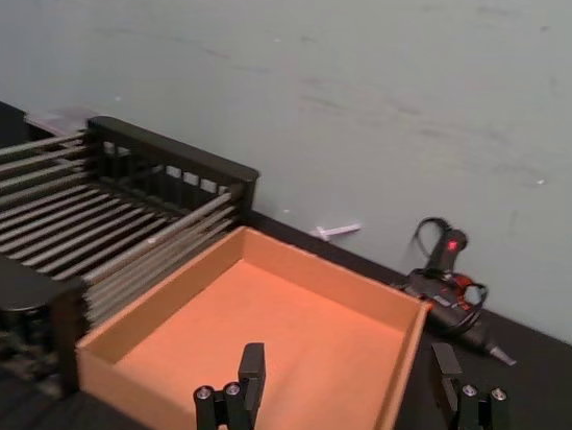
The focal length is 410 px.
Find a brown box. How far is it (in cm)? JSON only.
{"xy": [339, 333], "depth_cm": 37.6}
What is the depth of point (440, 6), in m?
0.38
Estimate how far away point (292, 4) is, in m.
0.44
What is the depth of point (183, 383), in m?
0.29
